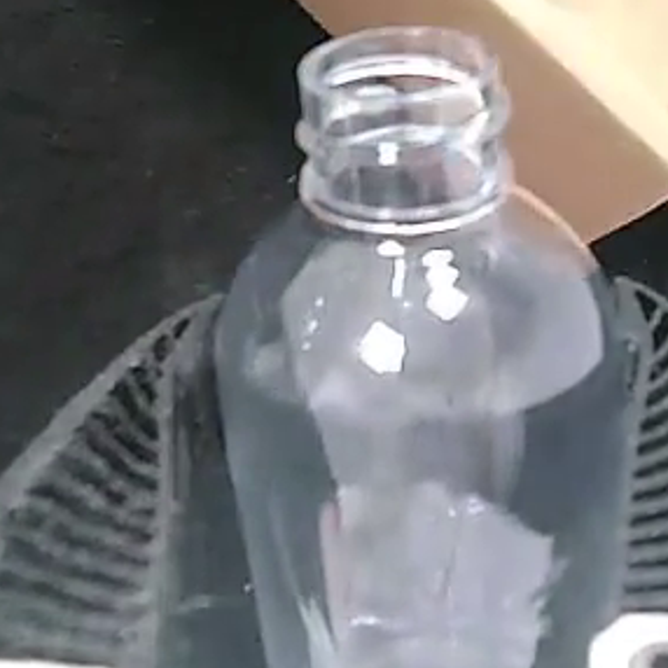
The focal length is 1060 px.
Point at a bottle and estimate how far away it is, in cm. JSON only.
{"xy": [426, 356], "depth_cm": 10.5}
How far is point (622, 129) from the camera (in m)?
0.17
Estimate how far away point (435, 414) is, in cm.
10.5
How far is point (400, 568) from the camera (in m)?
0.11
